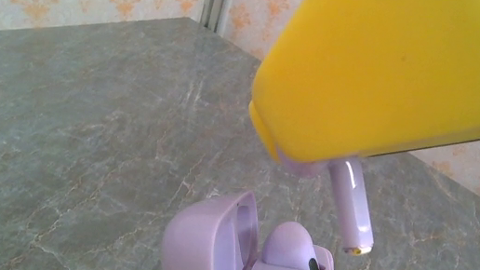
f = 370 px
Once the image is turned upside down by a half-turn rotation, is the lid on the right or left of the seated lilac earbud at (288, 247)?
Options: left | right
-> right
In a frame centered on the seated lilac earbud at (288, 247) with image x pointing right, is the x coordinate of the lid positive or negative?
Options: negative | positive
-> negative
